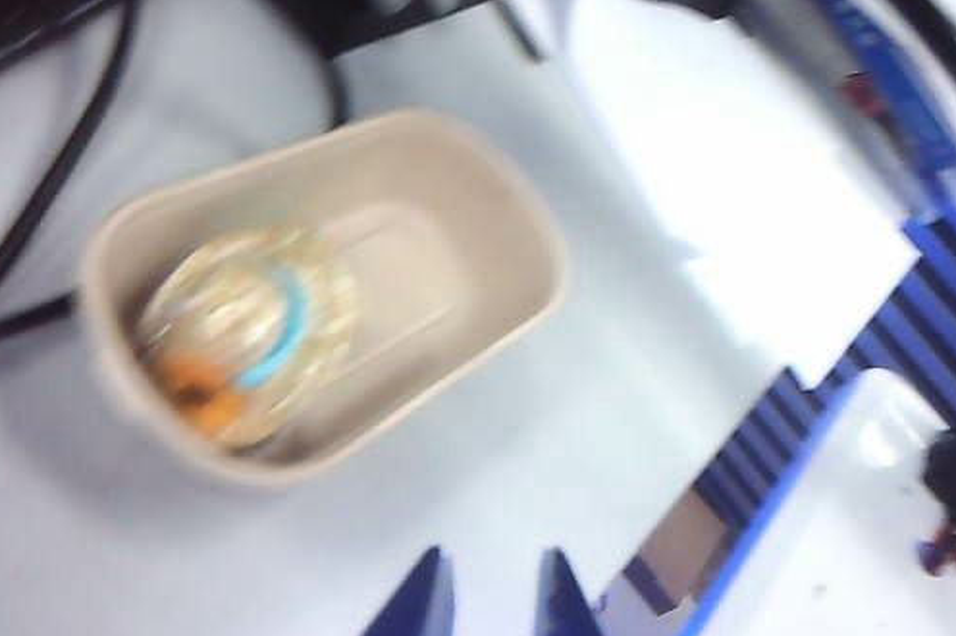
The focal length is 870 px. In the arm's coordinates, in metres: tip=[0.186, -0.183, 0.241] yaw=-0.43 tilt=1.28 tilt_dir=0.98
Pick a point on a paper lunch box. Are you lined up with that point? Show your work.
Paper lunch box: pixel (509, 249)
Going straight down, the gripper lands: below the picture
Gap right in the picture ≈ 0.075 m
Gap up in the picture ≈ 0.215 m
Picture right, in the arm's axes = (cos(yaw), sin(yaw)) = (cos(-0.43), sin(-0.43)) = (0.909, -0.417)
Picture up, in the arm's axes = (-sin(yaw), cos(yaw)) = (0.417, 0.909)
Move = gap right * picture right + gap up * picture up = 0.075 * (0.909, -0.417) + 0.215 * (0.417, 0.909) = (0.158, 0.164) m
New position = tip + move = (0.186, -0.183) + (0.158, 0.164) = (0.344, -0.019) m
Distance to move = sqrt(0.158^2 + 0.164^2) = 0.228 m
Lined up (within 0.02 m)? 0.228 >= 0.02, so no
